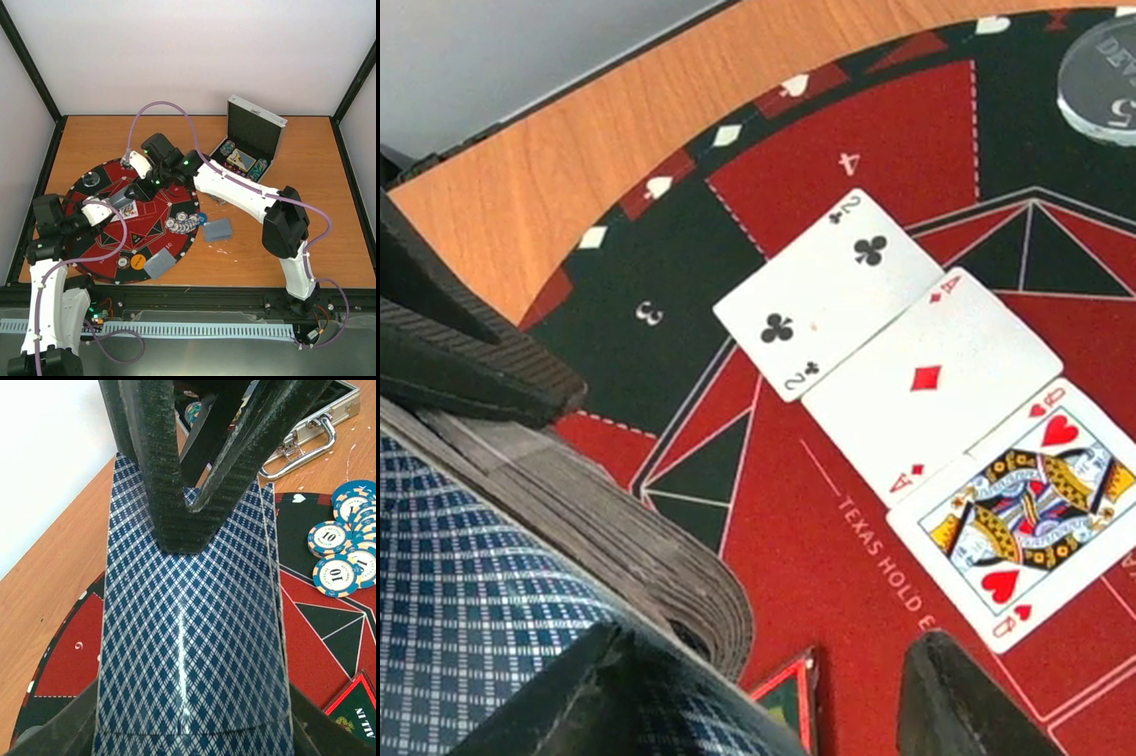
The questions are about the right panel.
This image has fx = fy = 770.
[request] Pick the farther one: the surface at (910, 123) or the surface at (483, 24).
[reply] The surface at (483, 24)
[request] Range to the surface at (1042, 5)?
[reply] ~0.353m
[request] From the camera's point of view, is the surface at (649, 40) or the surface at (499, 652) farther away?
[reply] The surface at (649, 40)
[request] How much distance separates the camera from the surface at (493, 274)?
[reply] ~0.406m
[request] How far away from the viewer does the surface at (916, 384) sit?
[reply] ~0.303m
